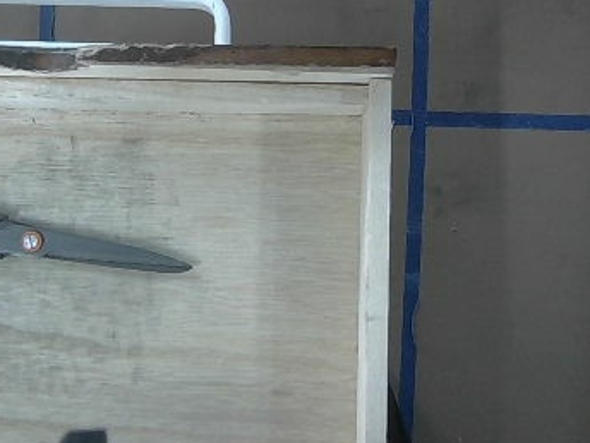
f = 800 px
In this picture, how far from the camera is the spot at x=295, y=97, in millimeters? It's about 369 mm away.
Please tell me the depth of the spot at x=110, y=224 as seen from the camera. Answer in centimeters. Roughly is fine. 40 cm from the camera.
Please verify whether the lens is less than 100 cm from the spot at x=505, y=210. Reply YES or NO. YES
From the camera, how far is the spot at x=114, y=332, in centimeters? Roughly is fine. 40 cm from the camera.
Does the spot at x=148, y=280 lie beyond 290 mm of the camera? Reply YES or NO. YES
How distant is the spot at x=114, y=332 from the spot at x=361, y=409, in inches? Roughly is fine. approx 5 in
